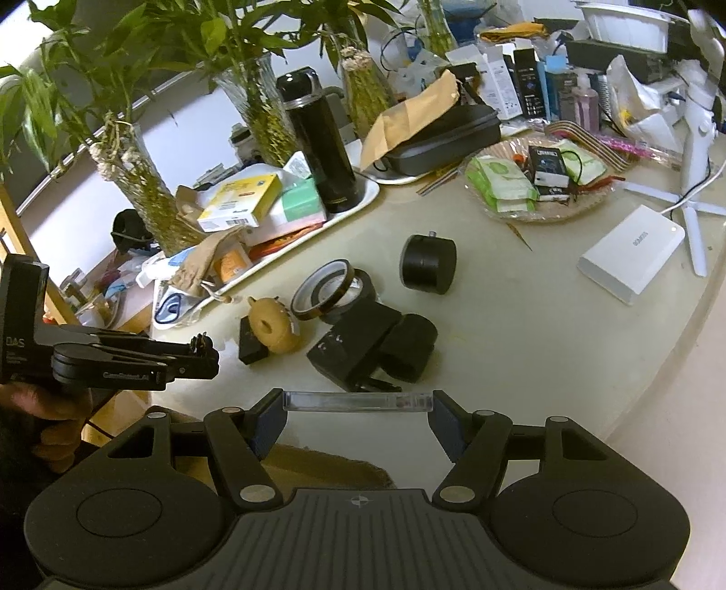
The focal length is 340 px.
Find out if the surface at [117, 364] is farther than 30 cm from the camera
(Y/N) N.
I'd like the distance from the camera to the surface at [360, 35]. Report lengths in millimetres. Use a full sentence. The surface at [360, 35] sits 528 mm from the camera.
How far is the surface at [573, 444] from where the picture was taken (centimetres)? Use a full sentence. From the viewpoint of this photo, the surface at [573, 444] is 7.3 cm away.
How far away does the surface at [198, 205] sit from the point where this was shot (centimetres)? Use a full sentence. From the viewpoint of this photo, the surface at [198, 205] is 58.2 cm away.
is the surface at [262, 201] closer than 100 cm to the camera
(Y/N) Y.
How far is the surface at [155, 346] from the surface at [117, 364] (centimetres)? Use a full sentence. A straight line from the surface at [155, 346] to the surface at [117, 364] would be 10.9 cm long.
